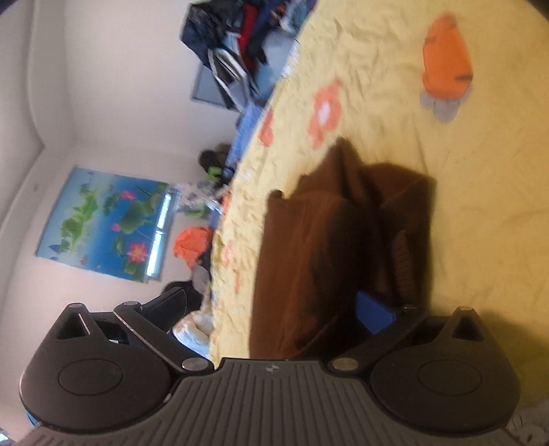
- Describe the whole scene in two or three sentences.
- A black gripper is held over a folded brown cloth on a pale yellow surface with an orange floral pattern. Behind it are blurry dark, white and red items, and a colourful blue panel stands out against a pale background.
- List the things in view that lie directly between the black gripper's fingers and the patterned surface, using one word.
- Cloth
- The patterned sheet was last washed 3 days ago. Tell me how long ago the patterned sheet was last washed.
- The patterned sheet was last washed 3 days ago.
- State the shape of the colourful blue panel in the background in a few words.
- Roughly rectangular
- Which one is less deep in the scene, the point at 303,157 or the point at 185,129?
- The point at 303,157.
